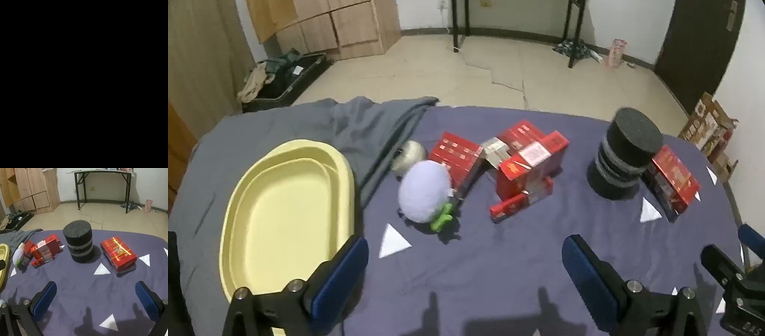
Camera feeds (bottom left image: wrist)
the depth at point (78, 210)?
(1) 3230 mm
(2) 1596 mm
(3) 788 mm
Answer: (2) 1596 mm
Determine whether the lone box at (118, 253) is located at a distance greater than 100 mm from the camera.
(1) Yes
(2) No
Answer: (1) Yes
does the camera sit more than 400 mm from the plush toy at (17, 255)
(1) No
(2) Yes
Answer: (1) No
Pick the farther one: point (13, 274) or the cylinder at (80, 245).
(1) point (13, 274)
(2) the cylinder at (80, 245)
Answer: (1) point (13, 274)
